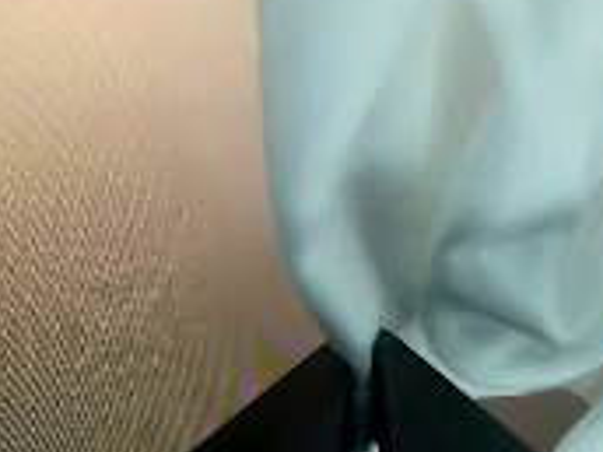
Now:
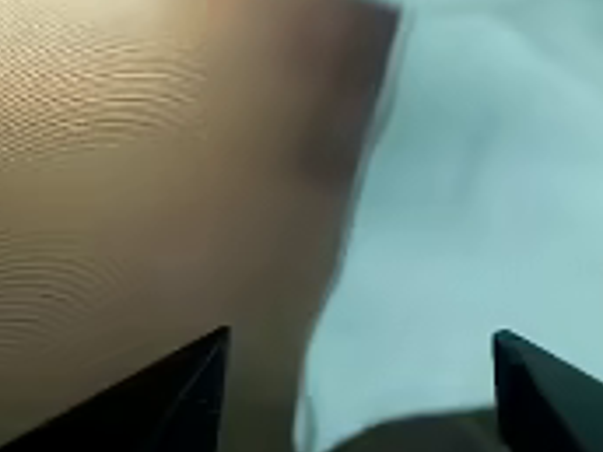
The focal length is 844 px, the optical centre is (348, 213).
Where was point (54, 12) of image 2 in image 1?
out of view
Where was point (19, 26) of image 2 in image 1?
out of view
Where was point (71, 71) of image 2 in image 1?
out of view
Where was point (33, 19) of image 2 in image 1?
out of view
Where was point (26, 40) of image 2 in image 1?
out of view
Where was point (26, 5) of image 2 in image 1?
out of view
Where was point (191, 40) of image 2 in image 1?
out of view
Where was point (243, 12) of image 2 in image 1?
out of view
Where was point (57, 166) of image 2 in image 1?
out of view
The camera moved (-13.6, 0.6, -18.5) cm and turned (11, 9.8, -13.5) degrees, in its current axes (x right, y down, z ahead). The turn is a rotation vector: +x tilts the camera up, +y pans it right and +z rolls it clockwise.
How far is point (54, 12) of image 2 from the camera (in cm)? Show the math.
In image 1: out of view, so can't triangulate
Estimated depth ≈ 18.9 cm
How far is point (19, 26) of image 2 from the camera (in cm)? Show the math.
In image 1: out of view, so can't triangulate
Estimated depth ≈ 18.7 cm
